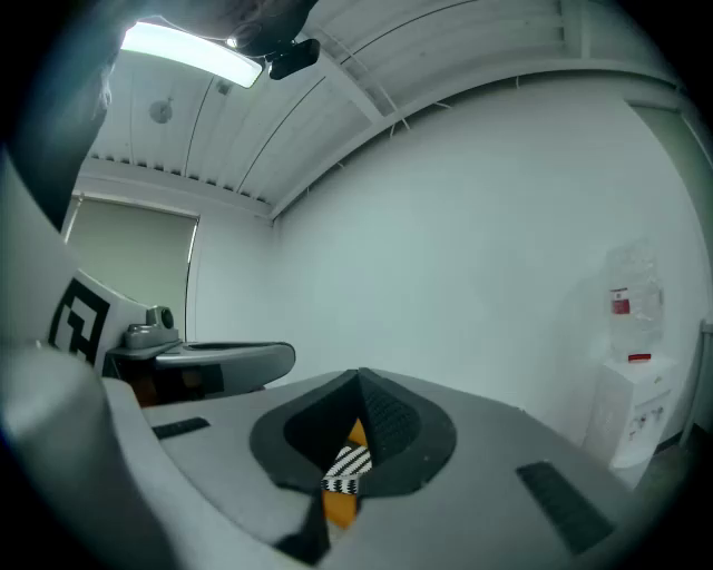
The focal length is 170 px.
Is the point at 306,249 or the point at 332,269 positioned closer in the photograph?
the point at 332,269

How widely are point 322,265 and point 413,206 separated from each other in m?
0.919

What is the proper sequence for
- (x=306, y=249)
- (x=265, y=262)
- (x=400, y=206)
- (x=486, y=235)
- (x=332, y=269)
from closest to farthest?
(x=486, y=235) < (x=400, y=206) < (x=332, y=269) < (x=306, y=249) < (x=265, y=262)

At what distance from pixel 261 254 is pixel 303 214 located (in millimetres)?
816

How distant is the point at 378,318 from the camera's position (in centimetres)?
111.0

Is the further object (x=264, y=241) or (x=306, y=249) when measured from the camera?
(x=264, y=241)

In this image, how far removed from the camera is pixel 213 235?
5.356 feet

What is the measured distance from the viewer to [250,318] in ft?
5.947

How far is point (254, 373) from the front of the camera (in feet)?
0.309

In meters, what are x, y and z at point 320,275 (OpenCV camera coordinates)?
(-0.350, -0.082, 1.522)

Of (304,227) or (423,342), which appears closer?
(423,342)

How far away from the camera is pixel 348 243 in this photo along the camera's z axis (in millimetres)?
1345

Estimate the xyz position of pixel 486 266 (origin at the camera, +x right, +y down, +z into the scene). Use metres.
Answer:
(0.640, -0.089, 0.722)

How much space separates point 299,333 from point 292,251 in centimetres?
94.7

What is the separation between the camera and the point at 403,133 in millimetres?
1070

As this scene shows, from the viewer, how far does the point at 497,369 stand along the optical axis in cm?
63.2

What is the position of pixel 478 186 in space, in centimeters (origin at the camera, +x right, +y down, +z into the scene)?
(67.4, -55.1, 74.7)

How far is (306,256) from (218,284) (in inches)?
43.96

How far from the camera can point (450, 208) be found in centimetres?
85.3

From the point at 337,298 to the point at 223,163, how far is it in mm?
2009

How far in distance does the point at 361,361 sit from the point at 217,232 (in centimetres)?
219.1

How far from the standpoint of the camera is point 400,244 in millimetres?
1052

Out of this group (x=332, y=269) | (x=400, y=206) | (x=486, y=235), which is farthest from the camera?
(x=332, y=269)
